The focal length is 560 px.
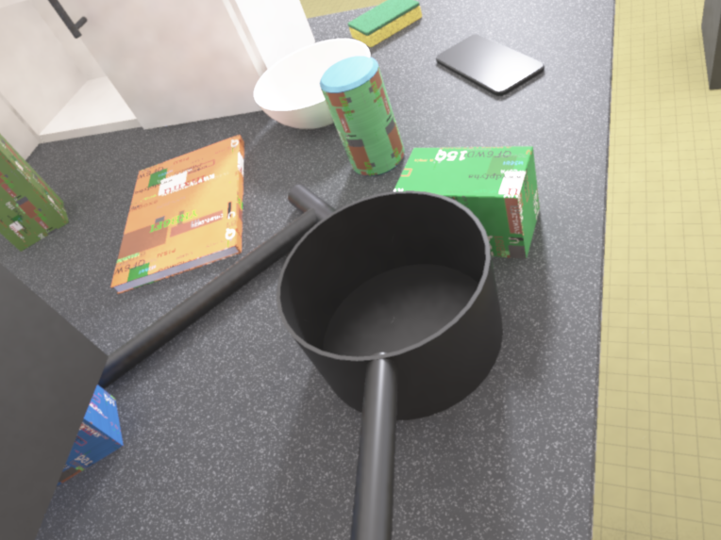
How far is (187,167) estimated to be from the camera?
789 millimetres

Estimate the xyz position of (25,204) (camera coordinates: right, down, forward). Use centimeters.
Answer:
(-46.1, -8.9, 77.4)

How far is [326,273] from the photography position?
516 millimetres

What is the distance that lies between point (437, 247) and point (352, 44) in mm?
403

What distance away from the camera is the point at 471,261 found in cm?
49.4

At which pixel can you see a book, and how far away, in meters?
(183, 216), 0.711 meters

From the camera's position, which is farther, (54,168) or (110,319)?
(54,168)

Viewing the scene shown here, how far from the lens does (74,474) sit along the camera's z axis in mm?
511

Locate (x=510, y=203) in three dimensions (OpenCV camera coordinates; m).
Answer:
(0.124, -0.056, 0.469)

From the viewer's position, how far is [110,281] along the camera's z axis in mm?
692

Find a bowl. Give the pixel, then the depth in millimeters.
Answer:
(302, 83), 827 millimeters

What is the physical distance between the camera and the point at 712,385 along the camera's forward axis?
1.143 meters

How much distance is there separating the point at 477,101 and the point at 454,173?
240 millimetres

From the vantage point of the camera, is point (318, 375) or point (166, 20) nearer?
point (318, 375)

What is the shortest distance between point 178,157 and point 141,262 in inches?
8.16

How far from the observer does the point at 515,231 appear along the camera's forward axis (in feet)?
1.617

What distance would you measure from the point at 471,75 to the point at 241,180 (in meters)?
0.328

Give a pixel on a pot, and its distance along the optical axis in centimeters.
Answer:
(387,304), 52.6 centimeters

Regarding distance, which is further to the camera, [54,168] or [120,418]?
[54,168]

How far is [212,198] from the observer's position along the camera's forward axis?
28.25 inches

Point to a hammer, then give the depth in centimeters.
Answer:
(218,287), 58.8 centimeters
